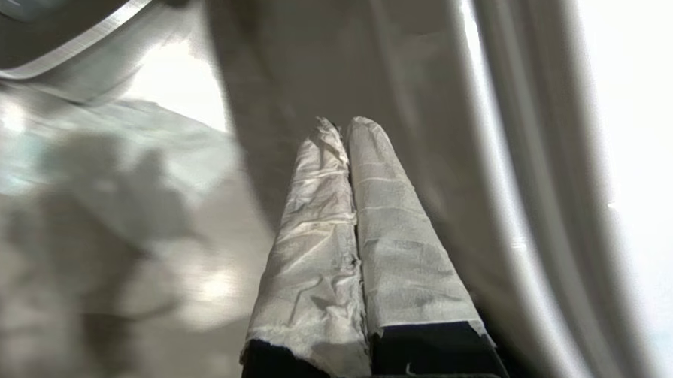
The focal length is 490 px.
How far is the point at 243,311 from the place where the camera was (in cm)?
60.5

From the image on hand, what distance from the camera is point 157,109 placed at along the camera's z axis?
0.563 metres

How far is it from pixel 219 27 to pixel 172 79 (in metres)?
0.089

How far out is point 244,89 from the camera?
0.602m

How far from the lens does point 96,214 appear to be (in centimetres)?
55.2

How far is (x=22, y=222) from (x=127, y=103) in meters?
0.178

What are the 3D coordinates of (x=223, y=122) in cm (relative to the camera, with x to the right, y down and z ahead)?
(-14.0, -8.3, 59.4)

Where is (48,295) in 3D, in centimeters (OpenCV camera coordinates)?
(-33.1, 12.3, 54.3)

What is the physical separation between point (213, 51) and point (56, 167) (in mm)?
229

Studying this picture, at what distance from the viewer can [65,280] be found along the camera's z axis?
0.548m

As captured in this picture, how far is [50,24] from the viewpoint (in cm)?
25.4

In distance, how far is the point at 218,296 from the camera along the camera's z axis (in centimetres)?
59.8

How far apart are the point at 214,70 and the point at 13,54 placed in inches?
13.88

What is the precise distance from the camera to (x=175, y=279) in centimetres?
58.6

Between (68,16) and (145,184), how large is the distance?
33.2cm

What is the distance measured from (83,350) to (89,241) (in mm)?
129

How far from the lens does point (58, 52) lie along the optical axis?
25.2 cm

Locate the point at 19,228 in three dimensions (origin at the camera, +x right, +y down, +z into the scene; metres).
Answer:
(-0.357, 0.045, 0.527)
